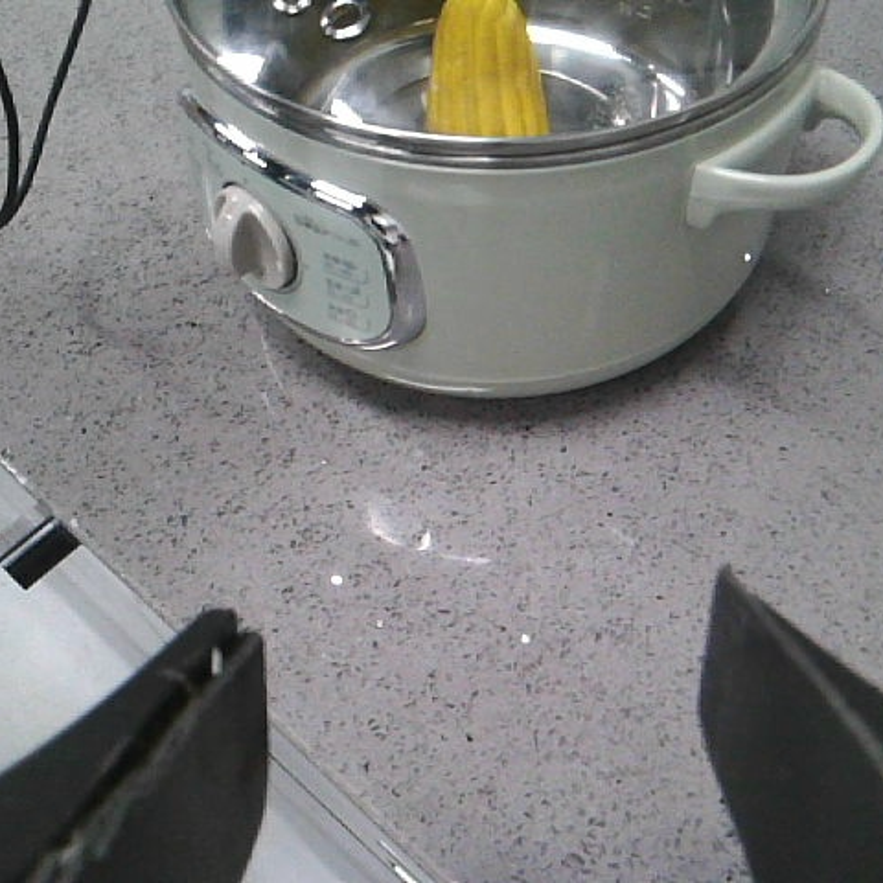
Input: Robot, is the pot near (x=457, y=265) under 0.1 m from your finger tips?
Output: no
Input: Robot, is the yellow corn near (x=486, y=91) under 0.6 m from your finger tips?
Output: yes
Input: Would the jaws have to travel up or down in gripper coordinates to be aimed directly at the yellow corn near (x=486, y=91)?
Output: up
